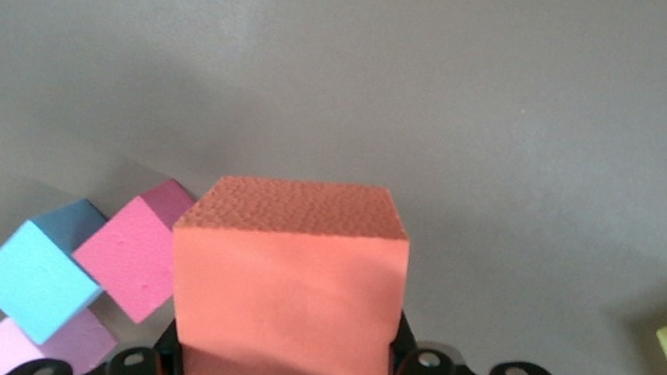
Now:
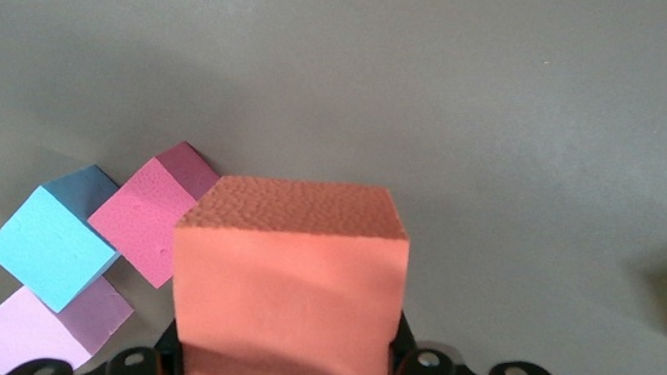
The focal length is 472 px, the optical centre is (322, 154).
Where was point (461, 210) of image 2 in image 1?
[440, 252]
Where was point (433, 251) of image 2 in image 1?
[413, 293]
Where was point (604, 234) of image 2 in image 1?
[583, 280]
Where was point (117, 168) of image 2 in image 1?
[106, 202]
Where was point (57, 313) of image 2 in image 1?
[39, 345]
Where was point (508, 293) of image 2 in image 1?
[488, 336]
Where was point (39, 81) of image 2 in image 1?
[36, 117]
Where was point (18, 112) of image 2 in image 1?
[15, 146]
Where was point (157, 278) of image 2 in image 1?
[137, 313]
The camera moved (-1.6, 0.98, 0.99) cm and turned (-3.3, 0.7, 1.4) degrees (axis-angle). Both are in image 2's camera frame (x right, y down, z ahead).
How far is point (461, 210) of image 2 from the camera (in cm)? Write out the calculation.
Match in image 1: (440, 252)
Lens distortion: small
Corrected for the turn = (440, 252) rotated by (3.3, -0.7, -1.4) degrees = (435, 221)
Disparity in x = 435 − 461 = -26 px
Pixels from centre = 435 − 322 = 113 px
Depth = (focal length × move right − pixels from centre × move ahead) / disparity = (472 × (-1.6) − 113 × 0.99) / (-26) = (-755.2 − 111.87) / (-26) = -867.07 / (-26) = 33.3 cm
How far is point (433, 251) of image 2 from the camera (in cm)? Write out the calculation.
Match in image 1: (413, 293)
Lens distortion: small
Corrected for the turn = (413, 293) rotated by (3.3, -0.7, -1.4) degrees = (409, 261)
Disparity in x = 409 − 433 = -24 px
Pixels from centre = 409 − 322 = 87 px
Depth = (focal length × move right − pixels from centre × move ahead) / disparity = (472 × (-1.6) − 87 × 0.99) / (-24) = (-755.2 − 86.13) / (-24) = -841.33 / (-24) = 35.1 cm
